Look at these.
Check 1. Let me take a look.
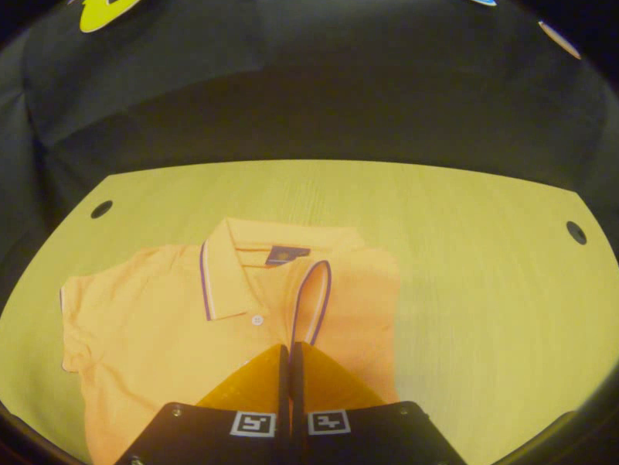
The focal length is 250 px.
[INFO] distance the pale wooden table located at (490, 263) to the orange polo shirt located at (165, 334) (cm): 34.1
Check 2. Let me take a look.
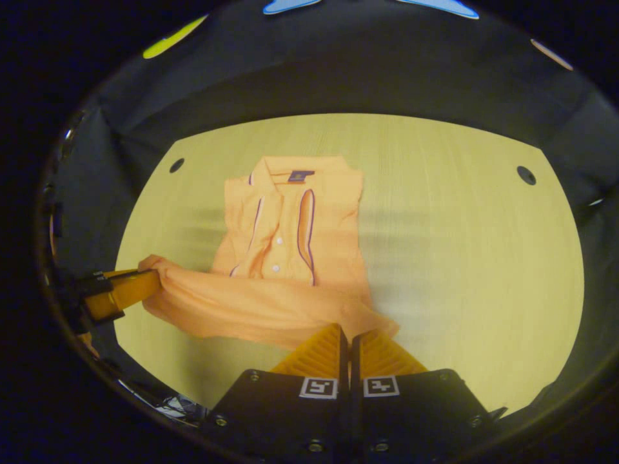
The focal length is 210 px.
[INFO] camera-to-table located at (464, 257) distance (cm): 23.1
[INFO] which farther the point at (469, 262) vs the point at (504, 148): point at (504, 148)
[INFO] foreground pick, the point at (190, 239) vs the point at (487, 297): point at (487, 297)
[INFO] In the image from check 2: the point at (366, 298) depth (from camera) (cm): 24.3
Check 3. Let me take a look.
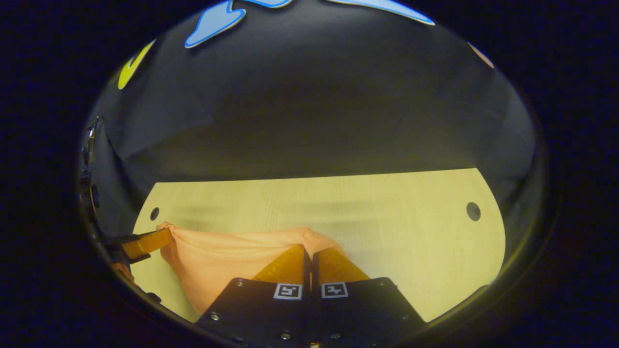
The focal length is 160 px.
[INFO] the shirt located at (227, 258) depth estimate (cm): 22.6
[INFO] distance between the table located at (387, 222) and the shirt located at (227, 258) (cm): 32.8
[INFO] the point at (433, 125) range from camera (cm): 21.5
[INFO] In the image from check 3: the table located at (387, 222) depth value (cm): 27.9
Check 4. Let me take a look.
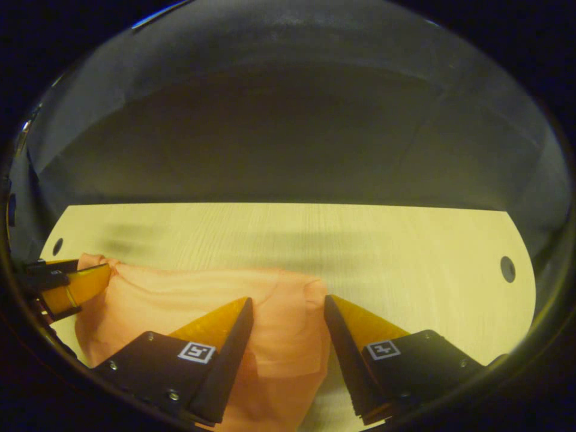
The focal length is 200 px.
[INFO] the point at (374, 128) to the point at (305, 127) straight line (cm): 7.0
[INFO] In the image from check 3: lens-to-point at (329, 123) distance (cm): 24.3
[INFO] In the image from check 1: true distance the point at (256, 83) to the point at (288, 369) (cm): 39.0
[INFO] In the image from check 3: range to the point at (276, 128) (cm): 25.3
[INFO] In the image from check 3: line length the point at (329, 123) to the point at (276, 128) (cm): 9.1
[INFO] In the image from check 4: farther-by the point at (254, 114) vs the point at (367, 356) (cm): 9.8
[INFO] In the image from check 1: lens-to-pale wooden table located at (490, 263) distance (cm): 22.4
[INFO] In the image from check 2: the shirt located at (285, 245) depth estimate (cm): 29.6
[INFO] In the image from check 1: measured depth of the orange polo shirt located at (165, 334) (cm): 17.6
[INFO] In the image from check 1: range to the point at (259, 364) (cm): 11.3
